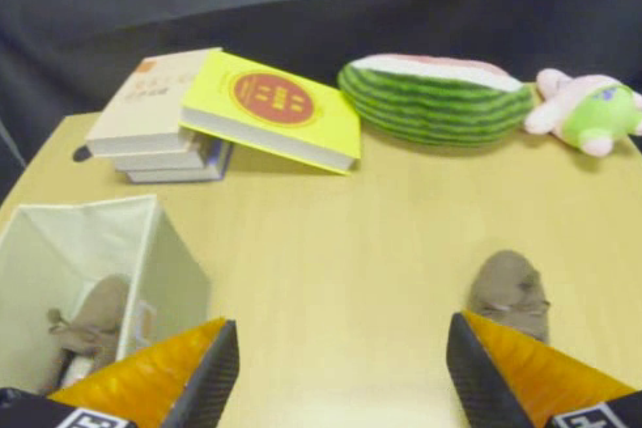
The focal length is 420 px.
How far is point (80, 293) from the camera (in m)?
0.425
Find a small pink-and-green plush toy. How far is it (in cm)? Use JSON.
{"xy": [594, 110], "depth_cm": 53.7}
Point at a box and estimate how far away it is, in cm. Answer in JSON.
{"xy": [77, 244], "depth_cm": 39.3}
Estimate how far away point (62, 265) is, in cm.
40.6
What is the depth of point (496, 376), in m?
0.096
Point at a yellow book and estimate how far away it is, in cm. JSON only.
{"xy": [256, 106], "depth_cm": 60.2}
